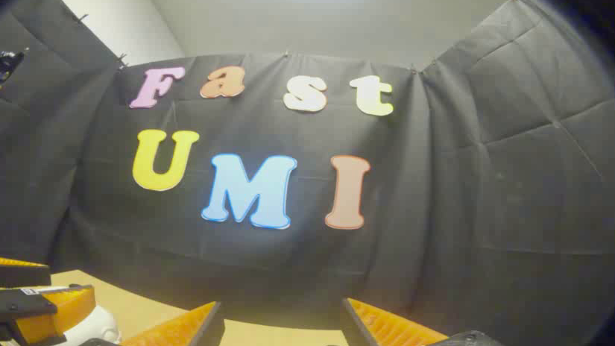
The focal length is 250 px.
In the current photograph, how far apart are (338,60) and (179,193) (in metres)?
1.013

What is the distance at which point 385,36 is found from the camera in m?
1.909

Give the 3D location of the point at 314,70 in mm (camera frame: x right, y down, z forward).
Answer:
(43, -552, 1031)

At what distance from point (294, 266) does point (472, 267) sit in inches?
23.73

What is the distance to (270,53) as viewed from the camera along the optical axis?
3.498 ft

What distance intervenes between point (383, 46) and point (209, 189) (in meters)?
2.288

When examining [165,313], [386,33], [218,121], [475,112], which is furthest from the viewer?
[386,33]

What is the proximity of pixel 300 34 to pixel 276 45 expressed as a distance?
1.026ft

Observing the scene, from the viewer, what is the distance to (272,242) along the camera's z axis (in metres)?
0.781

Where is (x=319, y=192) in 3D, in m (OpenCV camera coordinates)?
(0.043, 0.076, 0.845)

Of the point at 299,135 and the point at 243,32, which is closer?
the point at 299,135

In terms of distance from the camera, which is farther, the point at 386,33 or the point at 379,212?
the point at 386,33

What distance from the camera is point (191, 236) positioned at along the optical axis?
77.1 cm

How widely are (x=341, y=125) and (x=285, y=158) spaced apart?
27.5 centimetres

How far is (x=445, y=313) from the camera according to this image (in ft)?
1.772

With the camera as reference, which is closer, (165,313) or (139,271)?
(165,313)

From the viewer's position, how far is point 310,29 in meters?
1.970

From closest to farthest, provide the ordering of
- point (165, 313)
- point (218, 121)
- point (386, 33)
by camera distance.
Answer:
point (165, 313) → point (218, 121) → point (386, 33)

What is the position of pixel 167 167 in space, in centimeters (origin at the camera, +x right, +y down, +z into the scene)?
(-57.0, -3.8, 85.2)

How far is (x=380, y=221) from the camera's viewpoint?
82.7 cm

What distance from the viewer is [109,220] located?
747 millimetres

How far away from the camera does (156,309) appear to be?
512mm

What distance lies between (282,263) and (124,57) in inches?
74.21
